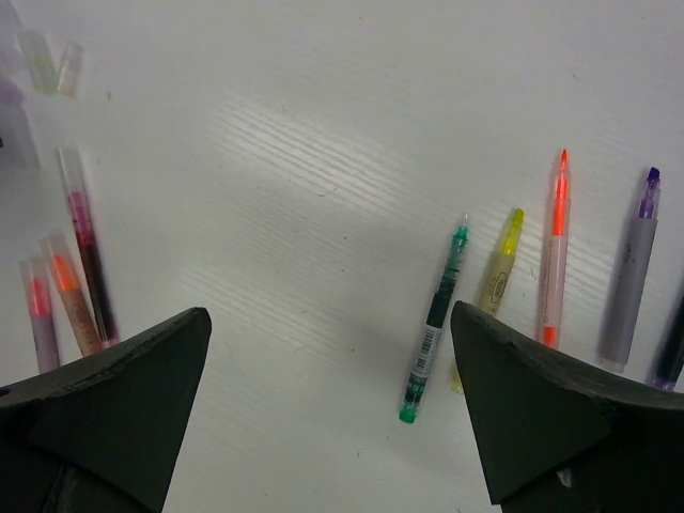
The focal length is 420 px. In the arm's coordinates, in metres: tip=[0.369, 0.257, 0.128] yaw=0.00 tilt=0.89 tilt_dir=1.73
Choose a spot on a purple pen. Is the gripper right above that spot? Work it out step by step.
Purple pen: at (623, 312)
Going straight down, the gripper lands at: (367, 292)
Offset right in the picture ≈ 0.134 m
Offset up in the picture ≈ -0.010 m
Picture right, in the arm's axes = (cos(yaw), sin(yaw)) = (cos(0.00), sin(0.00)) = (1.000, 0.000)
Picture up, in the arm's axes = (-sin(yaw), cos(yaw)) = (0.000, 1.000)
Move = offset right · picture right + offset up · picture up = 0.134 · (1.000, 0.000) + (-0.010) · (0.000, 1.000) = (0.134, -0.010) m
Goal = tip + move = (0.369, 0.257) + (0.134, -0.010) = (0.503, 0.247) m
Distance to move = √(0.134² + (-0.010)²) = 0.134 m
Lined up (within 0.02 m)? 0.134 ≥ 0.02, so no
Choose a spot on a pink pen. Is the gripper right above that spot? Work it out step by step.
Pink pen: at (34, 271)
Going straight down, the gripper lands at: (367, 292)
Offset right in the picture ≈ -0.231 m
Offset up in the picture ≈ 0.012 m
Picture right, in the arm's axes = (cos(yaw), sin(yaw)) = (cos(0.00), sin(0.00)) = (1.000, 0.000)
Picture up, in the arm's axes = (-sin(yaw), cos(yaw)) = (0.000, 1.000)
Move = offset right · picture right + offset up · picture up = -0.231 · (1.000, 0.000) + 0.012 · (0.000, 1.000) = (-0.231, 0.012) m
Goal = tip + move = (0.369, 0.257) + (-0.231, 0.012) = (0.138, 0.269) m
Distance to move = √((-0.231)² + 0.012²) = 0.231 m
Lined up (within 0.02 m)? 0.231 ≥ 0.02, so no
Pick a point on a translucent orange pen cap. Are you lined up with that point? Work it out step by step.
Translucent orange pen cap: at (56, 250)
Going straight down, the gripper lands at: (367, 292)
Offset right in the picture ≈ -0.212 m
Offset up in the picture ≈ 0.026 m
Picture right, in the arm's axes = (cos(yaw), sin(yaw)) = (cos(0.00), sin(0.00)) = (1.000, 0.000)
Picture up, in the arm's axes = (-sin(yaw), cos(yaw)) = (0.000, 1.000)
Move = offset right · picture right + offset up · picture up = -0.212 · (1.000, 0.000) + 0.026 · (0.000, 1.000) = (-0.212, 0.026) m
Goal = tip + move = (0.369, 0.257) + (-0.212, 0.026) = (0.157, 0.283) m
Distance to move = √((-0.212)² + 0.026²) = 0.214 m
Lined up (within 0.02 m)? 0.214 ≥ 0.02, so no
